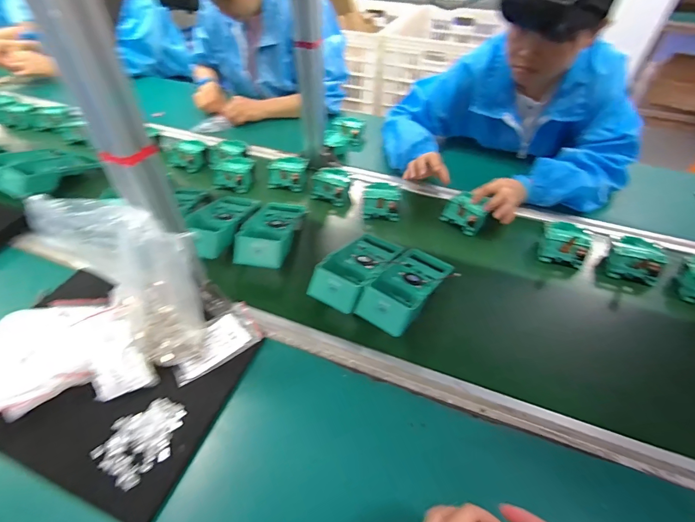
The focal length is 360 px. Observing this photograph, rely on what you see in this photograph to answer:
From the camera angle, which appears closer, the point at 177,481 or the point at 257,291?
the point at 177,481

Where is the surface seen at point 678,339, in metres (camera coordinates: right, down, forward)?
(0.530, 0.126, 0.574)

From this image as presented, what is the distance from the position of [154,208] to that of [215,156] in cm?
46.5

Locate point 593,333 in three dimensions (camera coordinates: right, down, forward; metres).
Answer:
(0.413, 0.122, 0.603)

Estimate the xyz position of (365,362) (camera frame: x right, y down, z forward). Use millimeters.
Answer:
(26, 142, 501)

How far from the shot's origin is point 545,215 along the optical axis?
70.7 cm

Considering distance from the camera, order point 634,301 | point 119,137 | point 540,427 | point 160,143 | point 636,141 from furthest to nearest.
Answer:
1. point 160,143
2. point 636,141
3. point 634,301
4. point 540,427
5. point 119,137

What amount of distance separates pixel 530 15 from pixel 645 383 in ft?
2.039

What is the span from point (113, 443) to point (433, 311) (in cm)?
44.3

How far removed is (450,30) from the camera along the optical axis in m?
1.832

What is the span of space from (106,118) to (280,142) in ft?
2.374

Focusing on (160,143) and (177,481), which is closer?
(177,481)

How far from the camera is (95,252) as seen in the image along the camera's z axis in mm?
422

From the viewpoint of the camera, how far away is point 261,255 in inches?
23.44

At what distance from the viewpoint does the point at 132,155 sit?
38.2 centimetres

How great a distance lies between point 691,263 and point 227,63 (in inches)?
47.87

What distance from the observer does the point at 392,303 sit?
0.513 meters

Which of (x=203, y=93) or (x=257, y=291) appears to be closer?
(x=257, y=291)

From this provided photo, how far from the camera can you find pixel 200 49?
1096mm

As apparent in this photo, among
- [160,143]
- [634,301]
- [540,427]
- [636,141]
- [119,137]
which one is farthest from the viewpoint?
[160,143]

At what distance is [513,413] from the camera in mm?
450

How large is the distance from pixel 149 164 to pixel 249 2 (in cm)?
71.6

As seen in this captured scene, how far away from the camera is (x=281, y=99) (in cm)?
95.9
